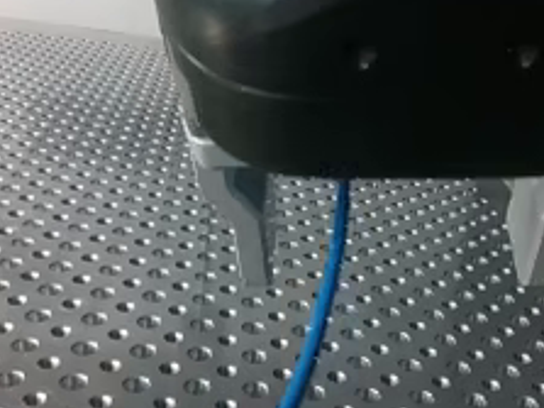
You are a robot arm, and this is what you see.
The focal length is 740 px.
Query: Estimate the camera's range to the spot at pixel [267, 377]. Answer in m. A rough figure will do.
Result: It's roughly 0.26 m from the lens.
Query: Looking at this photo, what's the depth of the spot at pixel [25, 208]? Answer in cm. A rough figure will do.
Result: 37 cm, roughly.
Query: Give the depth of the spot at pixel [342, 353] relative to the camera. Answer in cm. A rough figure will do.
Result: Its depth is about 28 cm.
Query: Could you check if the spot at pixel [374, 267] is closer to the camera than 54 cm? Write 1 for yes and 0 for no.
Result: 1
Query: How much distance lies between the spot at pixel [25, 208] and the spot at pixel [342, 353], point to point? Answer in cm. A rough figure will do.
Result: It's about 18 cm.
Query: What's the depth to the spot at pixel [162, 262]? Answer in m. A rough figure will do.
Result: It's 0.34 m away.
